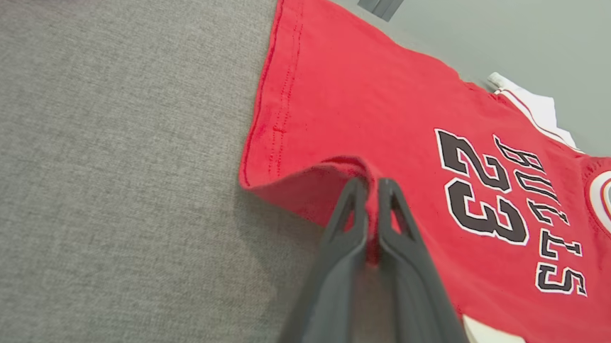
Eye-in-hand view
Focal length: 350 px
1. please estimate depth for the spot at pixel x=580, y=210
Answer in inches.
Estimated at 12.0 inches.
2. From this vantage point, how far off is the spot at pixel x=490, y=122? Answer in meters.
Somewhere near 0.326 meters.
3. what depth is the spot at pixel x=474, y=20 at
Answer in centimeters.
Approximately 65.4 centimeters.
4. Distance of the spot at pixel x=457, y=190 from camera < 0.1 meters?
nope
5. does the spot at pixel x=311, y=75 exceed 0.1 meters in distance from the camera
yep
